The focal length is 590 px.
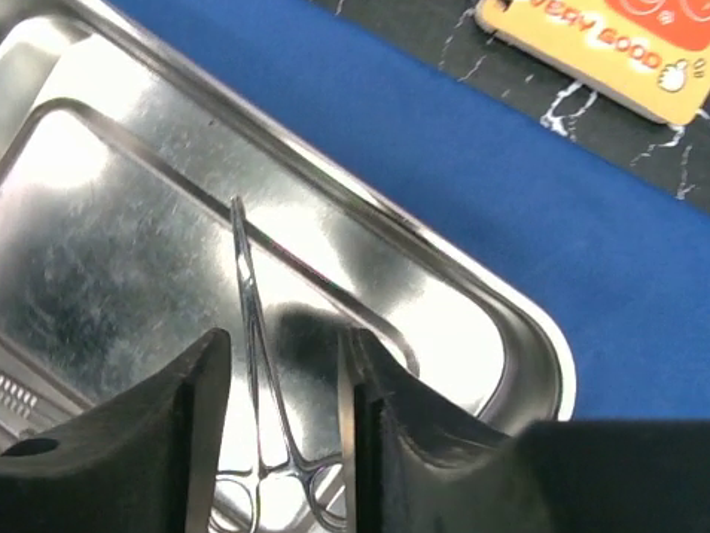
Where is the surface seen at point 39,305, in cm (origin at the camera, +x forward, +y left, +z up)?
(21.4, 12.0, -1.5)

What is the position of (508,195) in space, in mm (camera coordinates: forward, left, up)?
(206, -52, 24)

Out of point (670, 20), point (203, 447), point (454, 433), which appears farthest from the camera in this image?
point (670, 20)

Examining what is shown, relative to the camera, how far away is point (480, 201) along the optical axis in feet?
0.677

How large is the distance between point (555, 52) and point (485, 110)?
29mm

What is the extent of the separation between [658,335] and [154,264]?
0.588 ft

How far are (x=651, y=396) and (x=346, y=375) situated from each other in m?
0.136

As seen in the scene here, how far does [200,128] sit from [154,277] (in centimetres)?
5.7

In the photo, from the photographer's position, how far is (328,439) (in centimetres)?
21.3

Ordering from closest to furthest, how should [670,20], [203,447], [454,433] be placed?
1. [454,433]
2. [203,447]
3. [670,20]

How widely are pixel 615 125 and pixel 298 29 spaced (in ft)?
0.383

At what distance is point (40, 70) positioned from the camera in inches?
8.28

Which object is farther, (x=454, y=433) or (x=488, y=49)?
(x=488, y=49)

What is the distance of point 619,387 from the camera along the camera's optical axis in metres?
0.206

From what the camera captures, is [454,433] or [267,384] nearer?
[454,433]

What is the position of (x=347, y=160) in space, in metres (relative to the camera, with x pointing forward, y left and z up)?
(0.208, 0.003, 0.038)

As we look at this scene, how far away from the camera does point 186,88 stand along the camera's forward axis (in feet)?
0.680

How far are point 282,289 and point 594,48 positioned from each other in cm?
13.4

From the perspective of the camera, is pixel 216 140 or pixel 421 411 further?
pixel 216 140

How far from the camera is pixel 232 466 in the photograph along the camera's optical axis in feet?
0.701

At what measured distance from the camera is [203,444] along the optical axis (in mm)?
105

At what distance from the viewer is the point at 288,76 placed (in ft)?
0.679

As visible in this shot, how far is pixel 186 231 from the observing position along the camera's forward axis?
0.695ft
